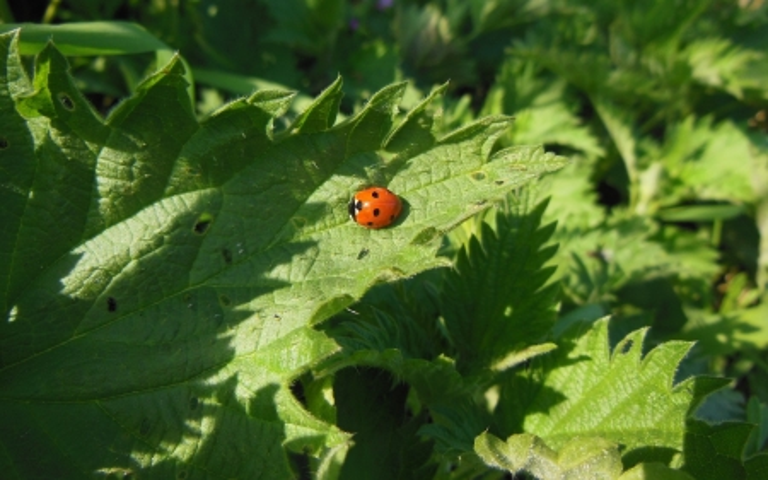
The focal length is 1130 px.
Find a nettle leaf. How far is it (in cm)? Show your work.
Location: (606, 395)
Edge pixels: (502, 393), (726, 383)
Apparent size = sqrt((726 - 502)**2 + (393 - 383)**2) = 224 px
Real size ~ 3.1 cm
Distance from the camera = focal length * real size / apparent size = 1130 * 3.1 / 224 = 15.6 cm
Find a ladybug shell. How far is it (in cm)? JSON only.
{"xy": [374, 207], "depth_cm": 15.4}
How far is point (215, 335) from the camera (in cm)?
15.3
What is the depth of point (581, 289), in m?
0.207
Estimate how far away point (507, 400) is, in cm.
16.4
